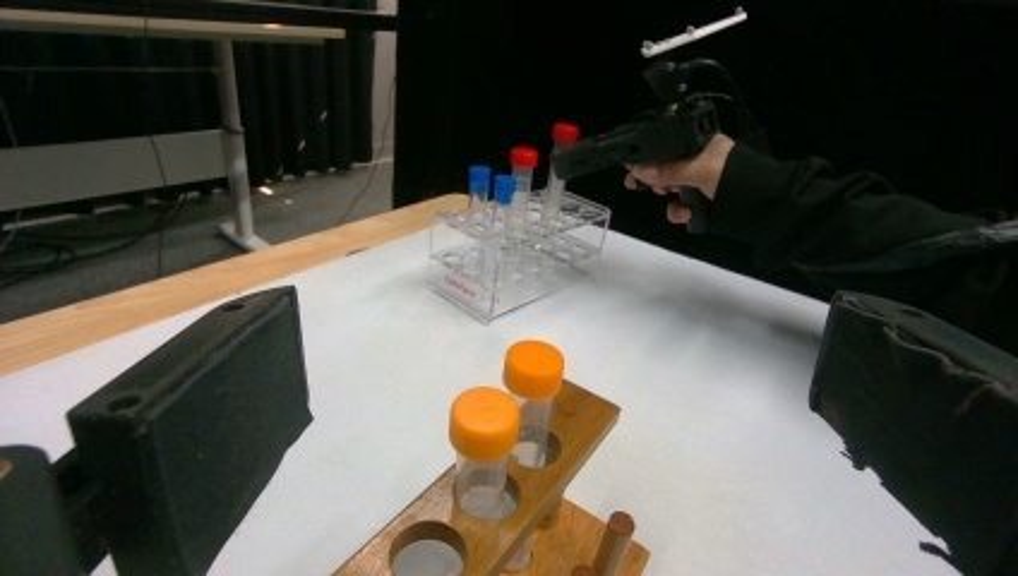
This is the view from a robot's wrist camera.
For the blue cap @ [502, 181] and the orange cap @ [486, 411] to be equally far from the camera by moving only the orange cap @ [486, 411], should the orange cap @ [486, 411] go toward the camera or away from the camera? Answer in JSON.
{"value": "away from the camera"}

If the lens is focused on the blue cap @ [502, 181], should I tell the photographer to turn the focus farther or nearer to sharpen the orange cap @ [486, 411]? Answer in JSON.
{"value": "nearer"}

